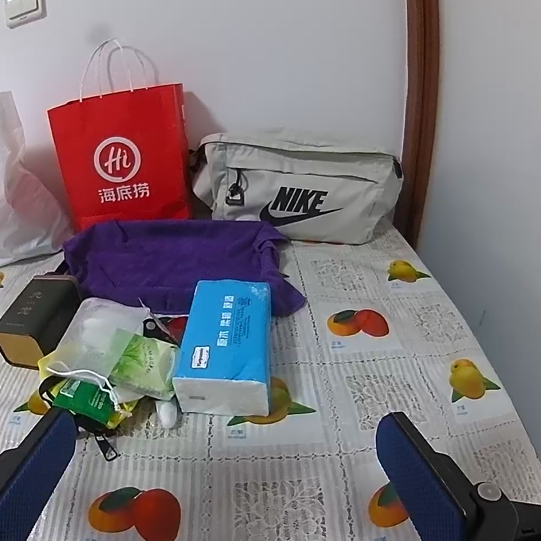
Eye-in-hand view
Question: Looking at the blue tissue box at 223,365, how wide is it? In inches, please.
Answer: 3.4 inches

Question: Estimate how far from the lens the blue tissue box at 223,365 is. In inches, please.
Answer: 13.0 inches

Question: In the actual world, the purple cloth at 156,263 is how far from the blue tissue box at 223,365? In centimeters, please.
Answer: 29.9 centimeters

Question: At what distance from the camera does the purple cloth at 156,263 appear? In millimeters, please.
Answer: 575 millimeters

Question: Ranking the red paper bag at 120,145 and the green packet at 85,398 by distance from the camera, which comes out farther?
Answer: the red paper bag

